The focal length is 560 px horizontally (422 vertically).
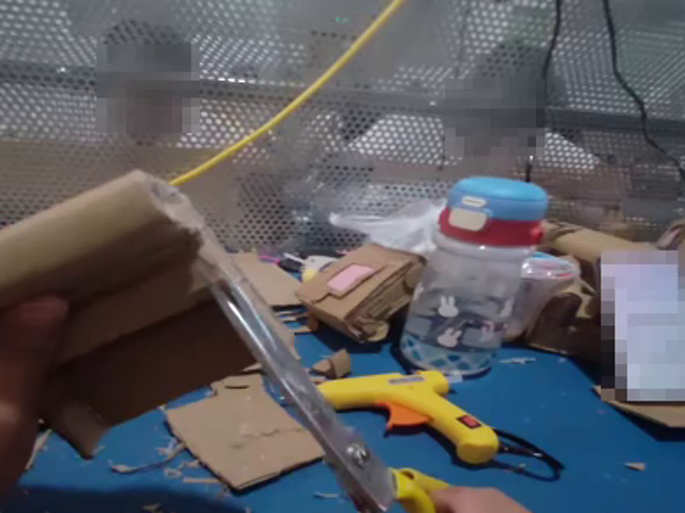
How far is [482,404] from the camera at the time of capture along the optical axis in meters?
0.433

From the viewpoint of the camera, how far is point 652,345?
0.454 m

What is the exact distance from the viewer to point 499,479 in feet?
1.117

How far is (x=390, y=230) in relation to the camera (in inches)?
26.75

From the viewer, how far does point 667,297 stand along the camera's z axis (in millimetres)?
458

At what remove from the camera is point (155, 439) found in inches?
13.09

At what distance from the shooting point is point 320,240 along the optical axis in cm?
78.6

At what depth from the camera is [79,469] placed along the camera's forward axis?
30.0 cm

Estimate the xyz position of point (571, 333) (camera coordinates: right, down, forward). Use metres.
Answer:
(0.210, 0.096, 0.521)

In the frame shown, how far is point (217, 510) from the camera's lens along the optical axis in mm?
279
